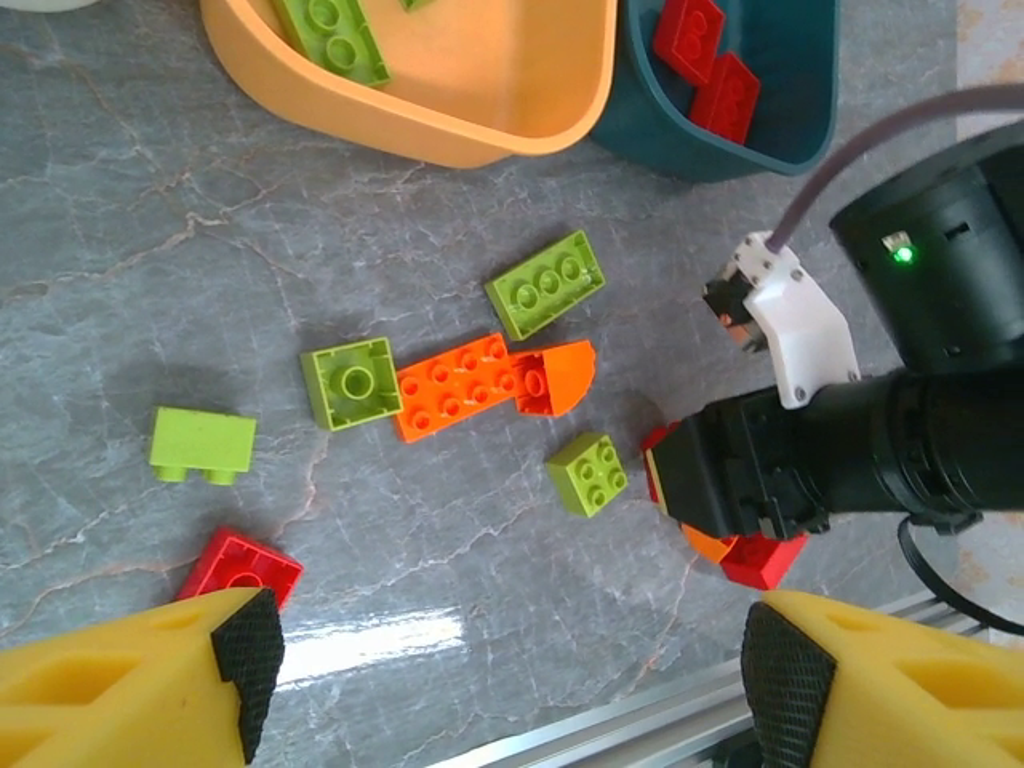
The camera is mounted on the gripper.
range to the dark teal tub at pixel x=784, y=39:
15.1 inches.
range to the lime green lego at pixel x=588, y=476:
12.5 inches.
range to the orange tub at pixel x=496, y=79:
12.1 inches.
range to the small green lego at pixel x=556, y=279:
12.6 inches.
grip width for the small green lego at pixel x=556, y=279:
1.2 inches.
